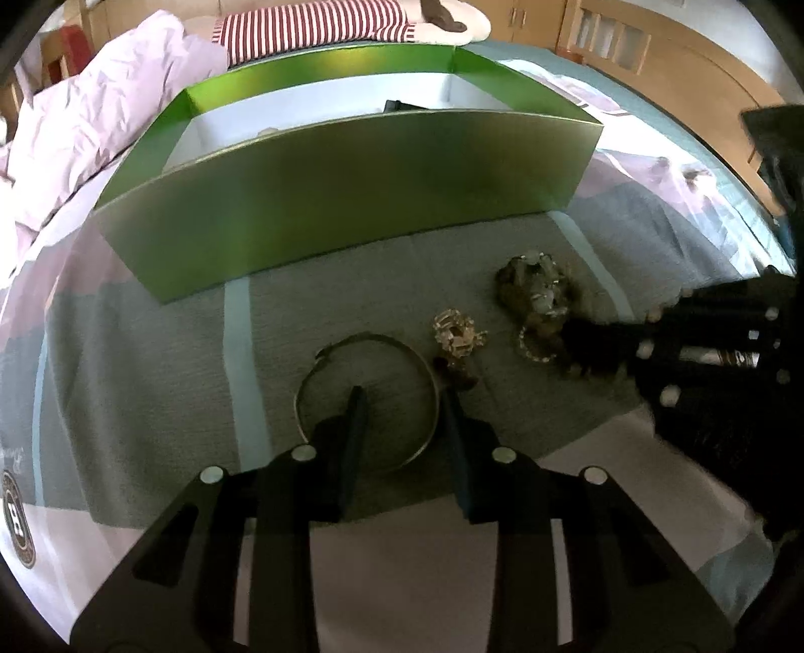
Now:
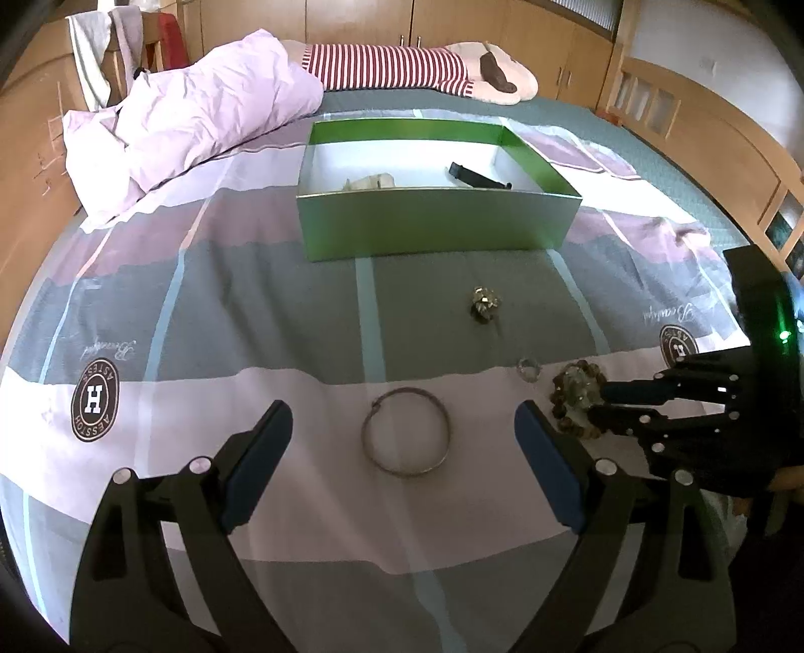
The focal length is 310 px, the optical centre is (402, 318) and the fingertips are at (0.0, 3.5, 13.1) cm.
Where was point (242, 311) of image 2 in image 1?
[86, 412]
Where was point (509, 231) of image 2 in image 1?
[483, 185]
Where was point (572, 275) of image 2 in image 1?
[594, 251]
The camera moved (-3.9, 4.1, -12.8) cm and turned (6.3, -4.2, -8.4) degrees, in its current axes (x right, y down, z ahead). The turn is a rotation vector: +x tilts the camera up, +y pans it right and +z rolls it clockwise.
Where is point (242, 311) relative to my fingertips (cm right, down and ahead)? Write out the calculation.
Same point in image 1: (86, 412)
Lens distortion: too large to triangulate
Depth ~ 23.4 cm
Right of the camera ~ -13.3 cm
Down from the camera ~ -0.6 cm
From the fingertips = (right, down, depth) - fingertips = (-13.3, -0.6, 23.4) - (0.0, 3.5, 13.1) = (-13.3, -4.1, 10.3) cm
Between the fingers? no
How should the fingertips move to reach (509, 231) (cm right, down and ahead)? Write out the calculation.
Same point in image 1: (483, 185)
Lens distortion: too large to triangulate
Depth ~ 28.1 cm
Right of the camera ~ 10.5 cm
Down from the camera ~ -8.5 cm
From the fingertips = (right, down, depth) - fingertips = (10.5, -8.5, 28.1) - (0.0, 3.5, 13.1) = (10.5, -12.0, 15.0) cm
Between the fingers? no
